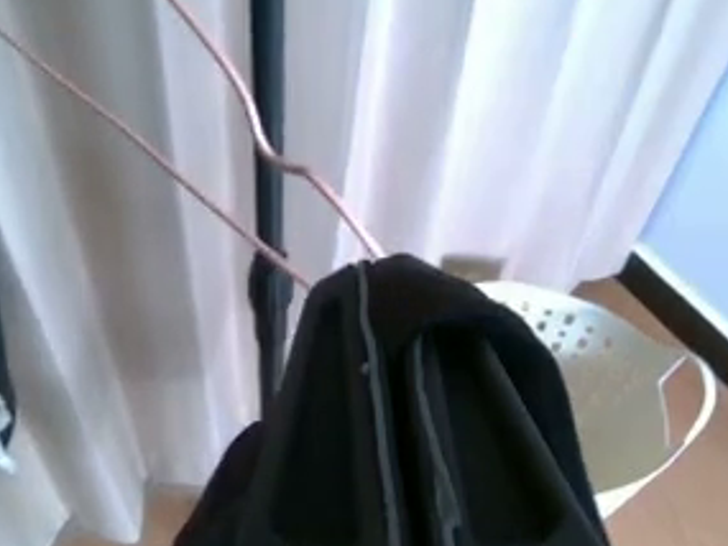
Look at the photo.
Which of the spot at pixel (80, 506) and the spot at pixel (522, 246) is at the greater distance from the camera? Reply in plain English.
Depth comparison of the spot at pixel (80, 506) and the spot at pixel (522, 246): the farther is the spot at pixel (522, 246).
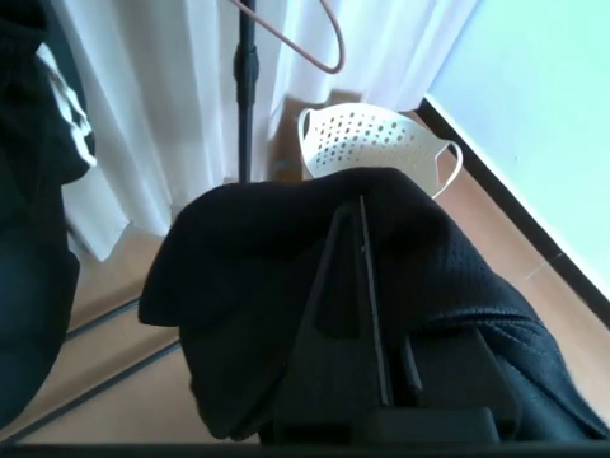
Which of the spot at pixel (149, 406) and the spot at pixel (137, 83) is at the greater distance from the camera? Reply in plain English.
Depth comparison of the spot at pixel (149, 406) and the spot at pixel (137, 83): the farther is the spot at pixel (149, 406).
